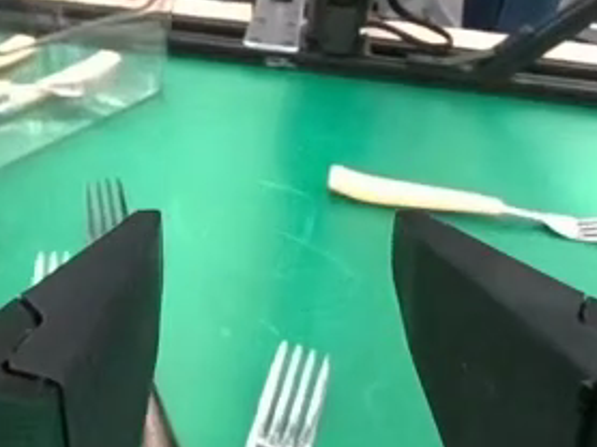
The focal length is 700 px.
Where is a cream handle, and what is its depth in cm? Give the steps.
Position in the image: (366, 188)
Edges: (330, 179), (503, 214)
Size in the image = sqrt((503 - 330)^2 + (214 - 179)^2) = 177 px
Real size: about 10.9 cm
Depth = focal length * real size / size in the image = 700 * 10.9 / 177 = 43.1 cm
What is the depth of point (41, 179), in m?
0.436
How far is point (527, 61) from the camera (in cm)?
60.3
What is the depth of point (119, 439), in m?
0.080
